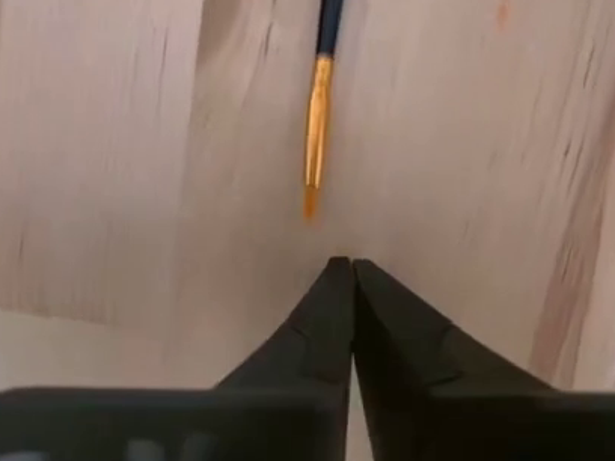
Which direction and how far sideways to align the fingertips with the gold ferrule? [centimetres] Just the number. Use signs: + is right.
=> -0.9
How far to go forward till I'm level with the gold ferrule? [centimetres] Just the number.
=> 0.6
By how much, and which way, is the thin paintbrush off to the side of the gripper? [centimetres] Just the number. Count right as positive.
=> -0.8
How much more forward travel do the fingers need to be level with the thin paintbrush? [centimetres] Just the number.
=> 0.8
